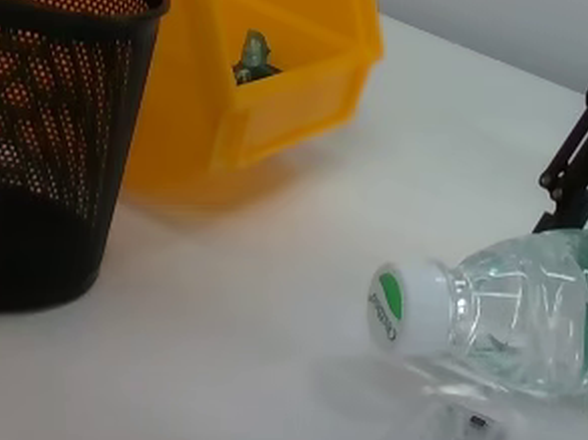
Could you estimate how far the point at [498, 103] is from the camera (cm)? 77.5 centimetres or so.
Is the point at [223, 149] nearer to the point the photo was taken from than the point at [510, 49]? yes
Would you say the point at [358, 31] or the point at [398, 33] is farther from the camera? The point at [398, 33] is deeper.
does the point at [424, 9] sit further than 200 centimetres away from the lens no
